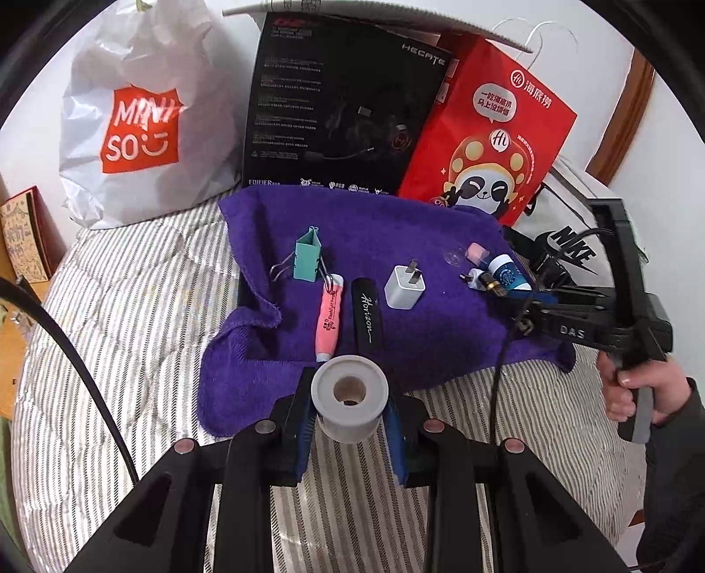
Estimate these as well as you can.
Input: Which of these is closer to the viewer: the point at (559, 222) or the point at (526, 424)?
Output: the point at (526, 424)
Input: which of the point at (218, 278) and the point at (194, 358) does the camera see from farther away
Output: the point at (218, 278)
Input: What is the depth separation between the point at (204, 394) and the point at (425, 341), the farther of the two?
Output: 3.2 in
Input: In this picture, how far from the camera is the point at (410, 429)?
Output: 3.1 in
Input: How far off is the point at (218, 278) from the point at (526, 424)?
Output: 12.6 in
